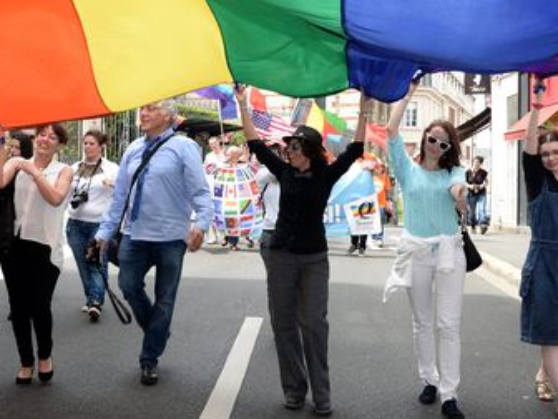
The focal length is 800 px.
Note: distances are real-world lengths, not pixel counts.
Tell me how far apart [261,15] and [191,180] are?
1862mm

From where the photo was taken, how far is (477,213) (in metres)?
22.9

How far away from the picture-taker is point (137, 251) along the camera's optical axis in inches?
231

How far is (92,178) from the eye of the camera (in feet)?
26.9

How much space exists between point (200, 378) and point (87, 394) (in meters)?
0.91

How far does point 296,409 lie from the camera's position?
529 cm

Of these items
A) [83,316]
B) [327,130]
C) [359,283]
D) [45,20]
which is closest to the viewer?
[45,20]

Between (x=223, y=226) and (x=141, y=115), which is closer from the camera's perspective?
(x=141, y=115)

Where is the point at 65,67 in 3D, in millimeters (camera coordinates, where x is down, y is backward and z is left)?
(-939, -5266, 1411)

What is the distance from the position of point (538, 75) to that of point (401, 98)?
831 mm

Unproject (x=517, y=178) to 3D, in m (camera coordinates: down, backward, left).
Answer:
(-0.98, -26.03, -7.60)

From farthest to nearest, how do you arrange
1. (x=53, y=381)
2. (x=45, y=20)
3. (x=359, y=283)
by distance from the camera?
1. (x=359, y=283)
2. (x=53, y=381)
3. (x=45, y=20)

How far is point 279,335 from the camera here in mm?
5333

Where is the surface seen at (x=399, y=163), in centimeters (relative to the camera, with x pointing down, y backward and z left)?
(-30, -539, -80)

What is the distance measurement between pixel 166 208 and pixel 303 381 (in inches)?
62.6

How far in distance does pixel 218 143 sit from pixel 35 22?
12.7 metres

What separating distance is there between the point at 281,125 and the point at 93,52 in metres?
8.24

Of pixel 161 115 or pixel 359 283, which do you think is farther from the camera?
pixel 359 283

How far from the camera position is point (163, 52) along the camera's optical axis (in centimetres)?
505

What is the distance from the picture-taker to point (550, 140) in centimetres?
518

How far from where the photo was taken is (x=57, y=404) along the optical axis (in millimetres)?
5262

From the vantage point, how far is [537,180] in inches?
207
